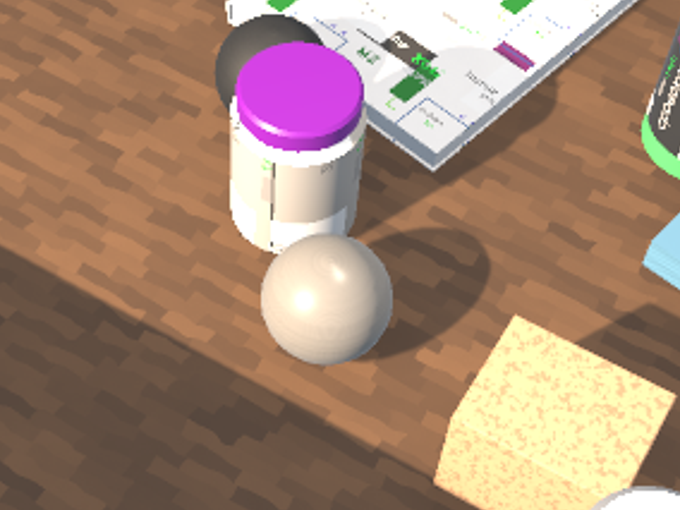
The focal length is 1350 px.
Operator: Who is nearer to the camera, the point at x=626, y=398 or the point at x=633, y=334?
Robot: point at x=626, y=398
Operator: Which of these two is further from the camera: the point at x=604, y=417, the point at x=44, y=132?
Robot: point at x=44, y=132
Operator: Please report the distance between the lens and the point at x=233, y=111. I need it in millimetres. Number only.
Robot: 685
Operator: Of the point at x=216, y=496 and the point at x=247, y=25, which lies nearer to the camera?
Robot: point at x=216, y=496
Operator: Now find how far the point at x=233, y=111 is from the point at x=633, y=334. I need it in millimetres. Number only.
Robot: 242
Operator: If I drew a straight line from the point at x=247, y=25 to the point at x=216, y=496, how long would it be, in millimetres? Number only.
Robot: 265
Operator: How far would I have to move to get from the point at x=604, y=417 to the point at x=44, y=132 in a straight line, in millimetres? Number only.
Robot: 365
